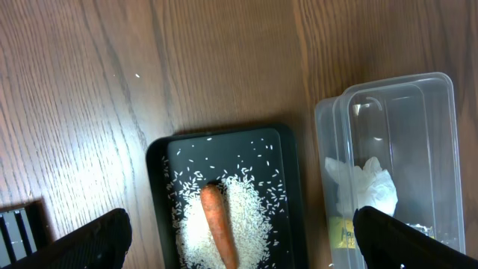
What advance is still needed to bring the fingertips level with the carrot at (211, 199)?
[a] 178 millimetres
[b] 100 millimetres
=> [a]
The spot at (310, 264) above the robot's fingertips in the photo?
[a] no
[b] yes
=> [a]
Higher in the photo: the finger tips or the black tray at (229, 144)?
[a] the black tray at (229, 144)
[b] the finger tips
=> [a]
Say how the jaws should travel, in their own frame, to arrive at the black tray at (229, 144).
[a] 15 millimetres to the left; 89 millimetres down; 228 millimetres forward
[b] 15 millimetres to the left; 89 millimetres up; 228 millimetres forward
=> [a]
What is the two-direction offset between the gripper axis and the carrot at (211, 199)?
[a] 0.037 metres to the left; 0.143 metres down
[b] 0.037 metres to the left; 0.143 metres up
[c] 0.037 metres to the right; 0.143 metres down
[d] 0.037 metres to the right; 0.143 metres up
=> [a]
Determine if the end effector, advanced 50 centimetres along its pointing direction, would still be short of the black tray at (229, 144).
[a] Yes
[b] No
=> [b]
